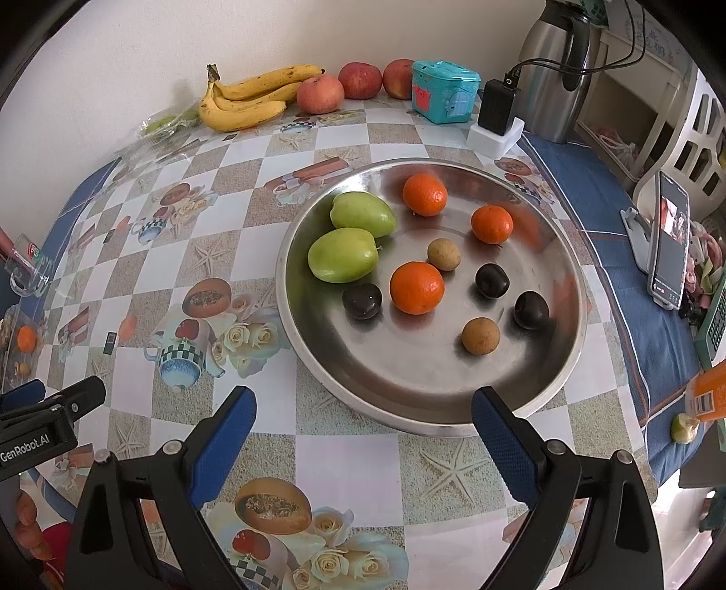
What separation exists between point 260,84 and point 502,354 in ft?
1.67

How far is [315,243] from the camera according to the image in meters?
0.20

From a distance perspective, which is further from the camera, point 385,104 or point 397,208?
point 385,104

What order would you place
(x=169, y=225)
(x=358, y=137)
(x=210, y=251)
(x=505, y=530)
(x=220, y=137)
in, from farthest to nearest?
(x=220, y=137) → (x=358, y=137) → (x=169, y=225) → (x=210, y=251) → (x=505, y=530)

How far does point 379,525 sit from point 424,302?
14.5 centimetres

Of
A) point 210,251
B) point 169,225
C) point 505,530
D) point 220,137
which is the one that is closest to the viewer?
point 505,530

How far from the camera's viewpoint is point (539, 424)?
0.513 feet

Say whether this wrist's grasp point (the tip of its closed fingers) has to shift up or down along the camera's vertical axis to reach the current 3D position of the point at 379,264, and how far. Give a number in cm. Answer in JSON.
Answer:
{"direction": "up", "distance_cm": 7.4}

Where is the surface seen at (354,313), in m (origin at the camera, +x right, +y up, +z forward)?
(-0.005, -0.001, 0.187)

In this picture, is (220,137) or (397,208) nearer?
(397,208)

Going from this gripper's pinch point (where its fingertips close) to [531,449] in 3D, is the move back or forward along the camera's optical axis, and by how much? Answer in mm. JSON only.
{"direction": "back", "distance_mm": 65}

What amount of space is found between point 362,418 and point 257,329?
0.10m

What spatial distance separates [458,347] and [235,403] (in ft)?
0.49

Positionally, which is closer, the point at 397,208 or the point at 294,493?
the point at 294,493

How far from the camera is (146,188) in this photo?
30.8 cm

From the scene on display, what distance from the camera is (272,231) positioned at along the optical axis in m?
0.24

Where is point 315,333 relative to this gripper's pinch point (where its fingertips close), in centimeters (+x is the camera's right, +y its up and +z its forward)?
(-3.1, 2.3, 5.0)

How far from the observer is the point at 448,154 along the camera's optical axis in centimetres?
28.2

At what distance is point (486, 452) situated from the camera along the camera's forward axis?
15.2 centimetres

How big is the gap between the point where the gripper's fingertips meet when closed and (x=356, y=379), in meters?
0.04

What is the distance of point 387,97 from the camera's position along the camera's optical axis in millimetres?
369

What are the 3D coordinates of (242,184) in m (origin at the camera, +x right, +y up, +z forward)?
(-0.137, 0.147, 0.277)

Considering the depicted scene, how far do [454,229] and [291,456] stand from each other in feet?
0.73

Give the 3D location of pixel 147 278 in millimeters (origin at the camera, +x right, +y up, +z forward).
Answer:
(-230, 36, 232)

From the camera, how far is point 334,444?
16.2cm

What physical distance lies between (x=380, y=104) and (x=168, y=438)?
0.50 metres

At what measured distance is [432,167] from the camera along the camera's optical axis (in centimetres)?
22.9
